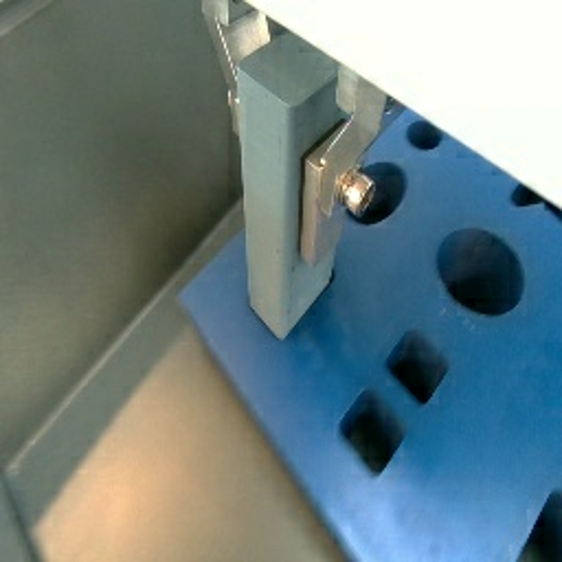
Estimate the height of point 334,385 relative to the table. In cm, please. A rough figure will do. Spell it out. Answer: five centimetres
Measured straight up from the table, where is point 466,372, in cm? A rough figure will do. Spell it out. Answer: five centimetres
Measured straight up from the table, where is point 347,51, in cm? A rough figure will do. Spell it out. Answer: sixteen centimetres
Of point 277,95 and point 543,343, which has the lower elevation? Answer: point 543,343
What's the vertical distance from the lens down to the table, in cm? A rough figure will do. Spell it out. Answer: twenty centimetres
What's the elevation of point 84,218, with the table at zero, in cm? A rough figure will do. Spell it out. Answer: six centimetres
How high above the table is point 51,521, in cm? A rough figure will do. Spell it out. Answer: zero centimetres
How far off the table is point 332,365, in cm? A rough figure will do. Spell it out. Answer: five centimetres
